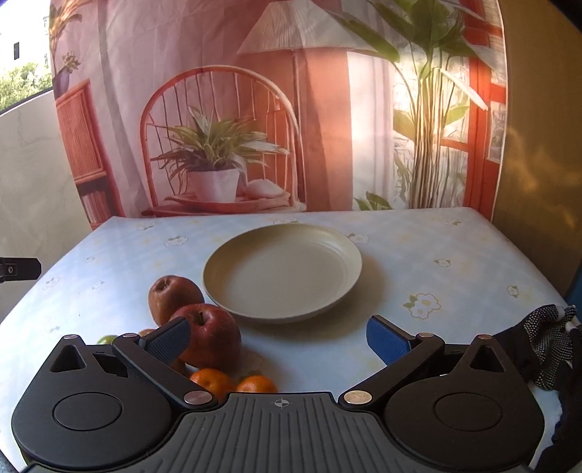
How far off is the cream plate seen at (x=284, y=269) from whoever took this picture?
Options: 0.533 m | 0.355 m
0.355 m

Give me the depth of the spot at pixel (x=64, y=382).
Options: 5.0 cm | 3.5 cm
5.0 cm

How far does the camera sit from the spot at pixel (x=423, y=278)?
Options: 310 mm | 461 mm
310 mm

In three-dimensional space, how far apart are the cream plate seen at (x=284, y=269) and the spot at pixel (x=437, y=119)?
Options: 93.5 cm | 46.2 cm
46.2 cm

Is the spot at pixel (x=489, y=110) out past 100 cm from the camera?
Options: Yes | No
No

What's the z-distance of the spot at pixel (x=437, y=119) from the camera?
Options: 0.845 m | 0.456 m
0.456 m

